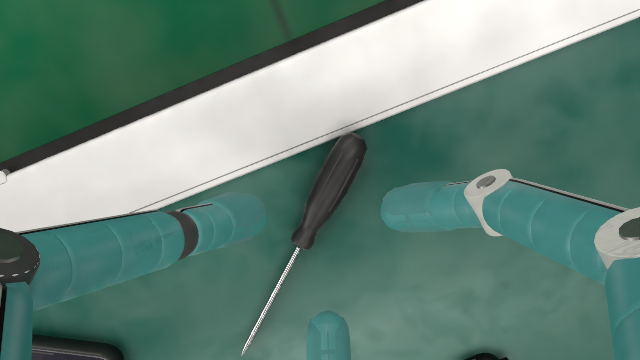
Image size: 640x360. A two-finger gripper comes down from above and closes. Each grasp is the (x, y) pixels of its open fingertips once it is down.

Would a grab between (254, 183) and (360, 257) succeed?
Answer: Yes

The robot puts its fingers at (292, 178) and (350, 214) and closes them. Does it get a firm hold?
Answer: Yes

